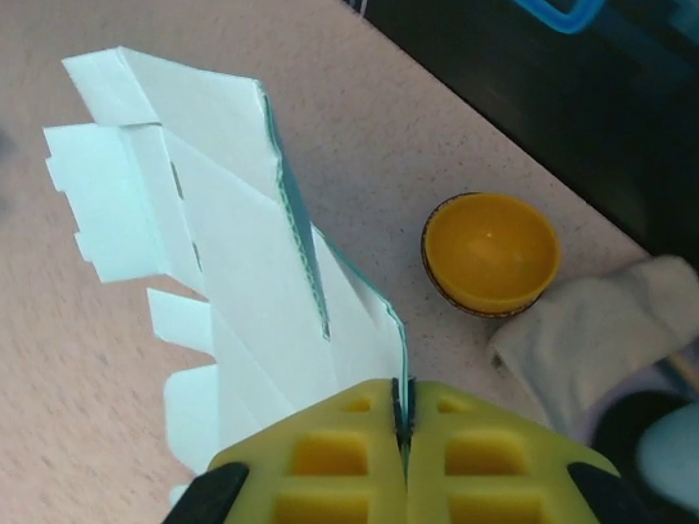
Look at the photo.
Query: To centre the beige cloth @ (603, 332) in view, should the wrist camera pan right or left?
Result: right
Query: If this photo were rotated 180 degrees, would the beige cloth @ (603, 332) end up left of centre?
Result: yes
